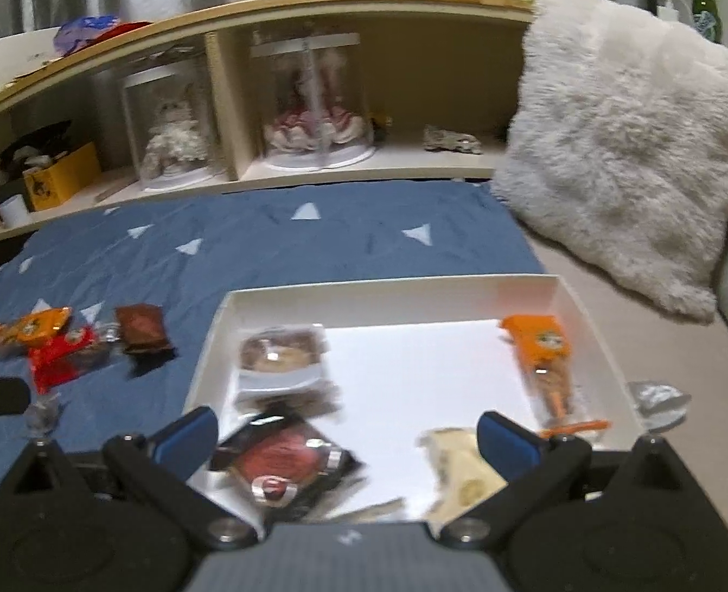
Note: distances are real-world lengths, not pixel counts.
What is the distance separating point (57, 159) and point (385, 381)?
0.809 m

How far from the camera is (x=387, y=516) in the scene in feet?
0.742

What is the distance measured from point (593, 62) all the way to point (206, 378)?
0.525 metres

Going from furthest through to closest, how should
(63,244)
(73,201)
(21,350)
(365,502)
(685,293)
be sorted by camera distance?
1. (73,201)
2. (63,244)
3. (685,293)
4. (21,350)
5. (365,502)

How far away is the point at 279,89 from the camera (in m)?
0.594

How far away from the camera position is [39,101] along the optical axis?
696 millimetres

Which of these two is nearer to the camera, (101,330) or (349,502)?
(349,502)

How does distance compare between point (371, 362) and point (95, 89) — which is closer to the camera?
point (371, 362)

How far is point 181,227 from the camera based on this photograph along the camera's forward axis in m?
0.514

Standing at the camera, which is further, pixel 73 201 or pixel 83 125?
pixel 83 125

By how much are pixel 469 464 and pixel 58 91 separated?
1140 mm

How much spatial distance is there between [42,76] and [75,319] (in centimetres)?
45.0

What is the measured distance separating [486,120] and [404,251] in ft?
1.693

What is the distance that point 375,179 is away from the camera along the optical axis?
2.017ft

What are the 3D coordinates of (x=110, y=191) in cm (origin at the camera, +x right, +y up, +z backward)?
(-47.5, 20.5, -63.9)

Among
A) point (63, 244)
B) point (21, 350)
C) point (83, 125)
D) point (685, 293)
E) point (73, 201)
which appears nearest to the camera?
point (21, 350)

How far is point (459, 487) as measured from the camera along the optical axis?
232 mm

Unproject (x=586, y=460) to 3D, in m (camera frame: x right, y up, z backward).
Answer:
(0.050, -0.036, -0.075)

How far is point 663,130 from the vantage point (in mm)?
325

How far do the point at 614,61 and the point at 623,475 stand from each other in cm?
47.7

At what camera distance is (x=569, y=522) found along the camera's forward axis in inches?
2.06

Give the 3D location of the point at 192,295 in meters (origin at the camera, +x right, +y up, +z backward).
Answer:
(-0.187, 0.002, -0.415)

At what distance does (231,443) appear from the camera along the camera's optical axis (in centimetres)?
25.1
